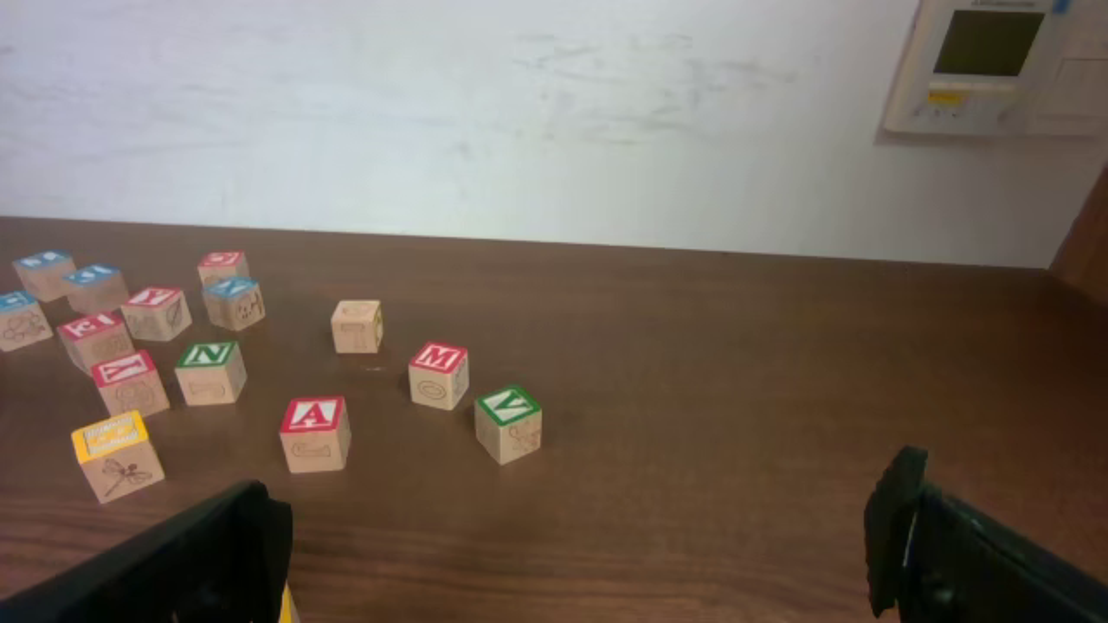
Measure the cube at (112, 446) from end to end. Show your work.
Actual size ≈ 4.1 cm
Edge pixels: (102, 421), (131, 492)
Apparent size = √((131 - 102)² + (492 - 421)²) = 77 px
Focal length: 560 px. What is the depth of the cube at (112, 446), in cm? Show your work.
Distance from the camera = focal length · actual size / apparent size = 560 · 4.1 / 77 = 29.8 cm
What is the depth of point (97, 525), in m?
0.285
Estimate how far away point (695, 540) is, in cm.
29.4
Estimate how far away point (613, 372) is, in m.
0.420
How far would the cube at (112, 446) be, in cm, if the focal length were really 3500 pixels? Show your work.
Distance from the camera = focal length · actual size / apparent size = 3500 · 4.1 / 77 = 186.4 cm
